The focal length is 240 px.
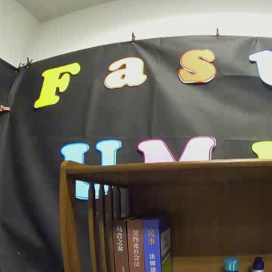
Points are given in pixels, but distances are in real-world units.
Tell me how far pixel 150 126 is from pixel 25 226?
871 millimetres

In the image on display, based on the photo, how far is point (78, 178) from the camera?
451mm

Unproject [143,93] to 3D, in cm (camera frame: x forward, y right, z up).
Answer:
(122.4, 3.2, 24.6)

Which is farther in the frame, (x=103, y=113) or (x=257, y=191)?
(x=103, y=113)

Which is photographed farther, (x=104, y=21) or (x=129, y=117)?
(x=104, y=21)

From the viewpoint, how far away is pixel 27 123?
136.2 centimetres

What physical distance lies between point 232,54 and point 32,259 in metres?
1.624

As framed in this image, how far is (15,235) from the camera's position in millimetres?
1113

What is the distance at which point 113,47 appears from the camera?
4.647 ft

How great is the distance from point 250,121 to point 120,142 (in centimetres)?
59.7

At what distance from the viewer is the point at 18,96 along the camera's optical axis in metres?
1.467

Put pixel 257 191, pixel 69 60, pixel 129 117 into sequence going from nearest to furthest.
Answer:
pixel 257 191, pixel 129 117, pixel 69 60

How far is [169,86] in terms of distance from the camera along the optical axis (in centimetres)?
120.1

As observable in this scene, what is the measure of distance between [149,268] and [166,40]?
1.313 m

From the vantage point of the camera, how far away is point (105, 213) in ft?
1.840

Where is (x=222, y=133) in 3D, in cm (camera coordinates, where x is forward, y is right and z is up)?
(102.2, 37.0, 2.3)

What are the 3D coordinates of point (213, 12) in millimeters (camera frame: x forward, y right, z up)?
(1399, 436, 988)

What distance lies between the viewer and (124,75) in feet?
4.316

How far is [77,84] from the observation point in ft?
4.518

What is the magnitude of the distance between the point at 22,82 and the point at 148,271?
1550 millimetres

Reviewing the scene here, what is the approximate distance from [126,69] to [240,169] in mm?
1095

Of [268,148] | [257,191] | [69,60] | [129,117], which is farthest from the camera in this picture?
[69,60]
